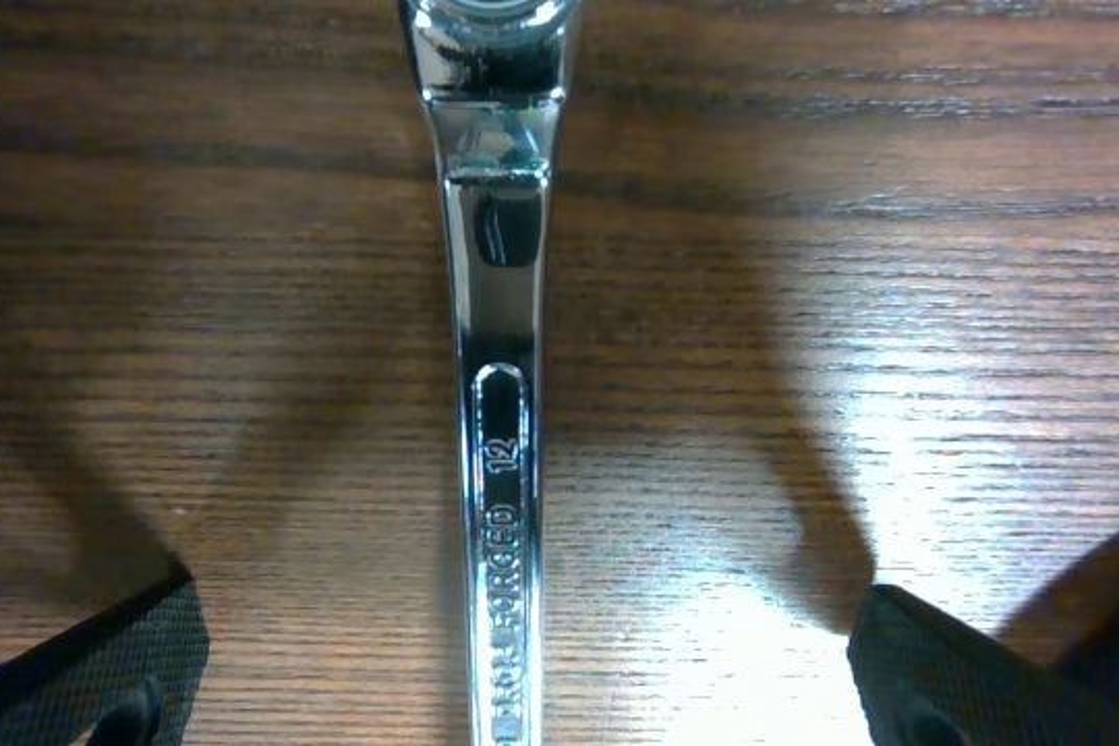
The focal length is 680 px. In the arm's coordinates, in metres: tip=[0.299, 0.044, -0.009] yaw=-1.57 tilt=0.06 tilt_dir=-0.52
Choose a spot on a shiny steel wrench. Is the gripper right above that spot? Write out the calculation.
Shiny steel wrench: pixel (488, 44)
Going straight down, the gripper lands at: (525, 617)
Error right in the image: about -0.004 m
Error up in the image: about 0.073 m
Image right, in the arm's axes = (cos(yaw), sin(yaw)) = (cos(-1.57), sin(-1.57)) = (0.001, -1.000)
Image up, in the arm's axes = (-sin(yaw), cos(yaw)) = (1.000, 0.001)
Move = error right * image right + error up * image up = -0.004 * (0.001, -1.000) + 0.073 * (1.000, 0.001) = (0.073, 0.004) m
New position = tip + move = (0.299, 0.044) + (0.073, 0.004) = (0.372, 0.048) m
Distance to move = sqrt(0.073^2 + 0.004^2) = 0.073 m
Lined up (within 0.02 m)? 0.073 >= 0.02, so no
